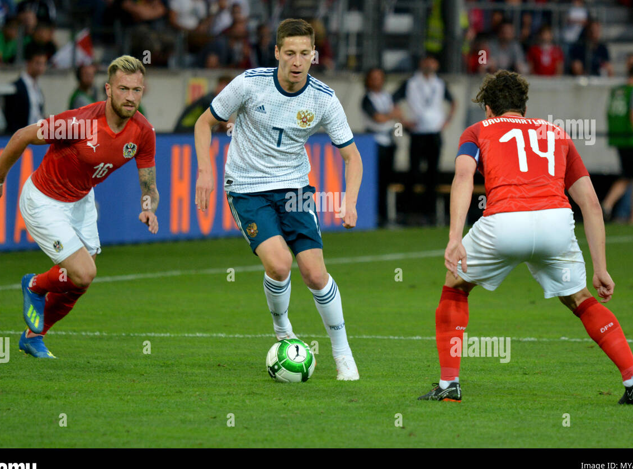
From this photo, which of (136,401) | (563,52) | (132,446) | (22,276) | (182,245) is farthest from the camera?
(563,52)

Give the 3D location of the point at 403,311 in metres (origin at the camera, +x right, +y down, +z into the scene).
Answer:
(0.77, 0.68, 11.21)

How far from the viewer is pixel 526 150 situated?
6.61m

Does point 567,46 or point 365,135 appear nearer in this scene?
point 365,135

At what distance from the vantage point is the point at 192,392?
7.15 m

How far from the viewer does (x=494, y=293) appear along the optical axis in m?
12.8

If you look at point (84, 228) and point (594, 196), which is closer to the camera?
point (594, 196)

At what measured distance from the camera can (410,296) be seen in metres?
12.3

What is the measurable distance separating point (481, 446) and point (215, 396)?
1.84 metres

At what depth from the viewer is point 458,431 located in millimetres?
6063

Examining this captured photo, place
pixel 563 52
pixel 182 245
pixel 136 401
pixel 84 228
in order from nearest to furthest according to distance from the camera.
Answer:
pixel 136 401
pixel 84 228
pixel 182 245
pixel 563 52

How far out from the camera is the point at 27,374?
7.70m

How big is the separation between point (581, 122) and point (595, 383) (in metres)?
15.9

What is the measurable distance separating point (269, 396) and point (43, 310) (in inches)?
82.1

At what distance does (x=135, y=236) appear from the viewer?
1650cm

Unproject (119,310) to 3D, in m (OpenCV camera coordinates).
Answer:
(-1.69, 0.65, 10.89)

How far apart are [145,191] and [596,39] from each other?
1767 cm

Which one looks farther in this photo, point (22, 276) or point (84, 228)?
point (22, 276)

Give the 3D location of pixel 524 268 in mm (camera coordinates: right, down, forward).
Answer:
(2451, 406, 15012)

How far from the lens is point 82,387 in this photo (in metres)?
7.26

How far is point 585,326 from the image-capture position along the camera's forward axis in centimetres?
678

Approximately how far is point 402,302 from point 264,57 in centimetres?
881
